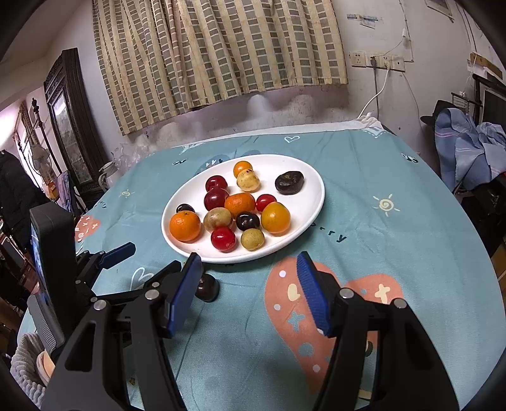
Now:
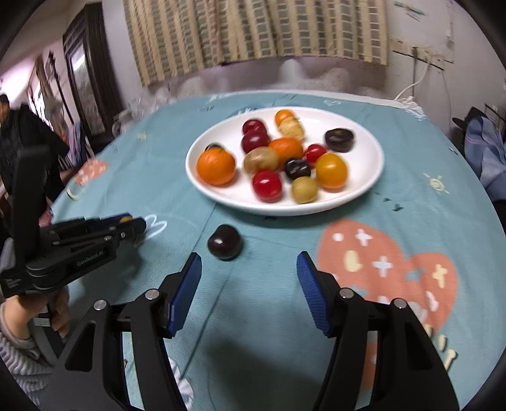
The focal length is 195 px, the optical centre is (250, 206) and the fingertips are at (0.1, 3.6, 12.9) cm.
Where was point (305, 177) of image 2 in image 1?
[252, 228]
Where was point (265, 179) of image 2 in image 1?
[220, 235]
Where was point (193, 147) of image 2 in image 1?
[167, 207]
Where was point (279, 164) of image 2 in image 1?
[231, 219]
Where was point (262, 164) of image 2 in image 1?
[218, 222]
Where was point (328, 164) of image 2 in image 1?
[270, 214]
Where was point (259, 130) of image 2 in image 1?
[218, 186]
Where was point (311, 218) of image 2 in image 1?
[262, 261]
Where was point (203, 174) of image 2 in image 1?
[175, 234]
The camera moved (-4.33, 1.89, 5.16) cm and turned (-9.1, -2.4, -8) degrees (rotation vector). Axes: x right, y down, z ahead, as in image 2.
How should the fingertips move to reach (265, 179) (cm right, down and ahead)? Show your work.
Match in image 1: (220, 235)
Lens distortion: small
Without the rotation = (220, 235) rotated by (9.1, 2.4, 8) degrees = (227, 200)
Shift in x = 227 - 265 = -38 px
Pixels from centre = 227 - 250 = -23 px
Depth = (focal length * move right - pixels from centre * move ahead) / shift = (195 * (-4.33) - (-23) * 5.16) / (-38) = (-844.35 - (-118.68)) / (-38) = -725.67 / (-38) = 19.1 cm
Right of the camera = (x - centre x) * depth / focal length = (265 - 250) * 19.1 / 195 = 1.5 cm
Down from the camera = (y - centre y) * depth / focal length = (179 - 206) * 19.1 / 195 = -2.6 cm
From the fingertips = (right, down, depth) - fingertips = (1.5, -2.6, 19.1) - (0.1, 3.6, 12.9) = (1.4, -6.2, 6.2) cm
If I closed now, would that point be between the fingertips? no
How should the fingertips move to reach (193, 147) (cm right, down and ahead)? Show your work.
Match in image 1: (167, 207)
Lens distortion: too large to triangulate
Depth by eye ~ 26.0 cm
Right of the camera ~ -8.2 cm
Down from the camera ~ -8.4 cm
From the fingertips = (right, down, depth) - fingertips = (-8.2, -8.4, 26.0) - (0.1, 3.6, 12.9) = (-8.3, -12.0, 13.1) cm
If I closed now, would that point be between the fingertips? no
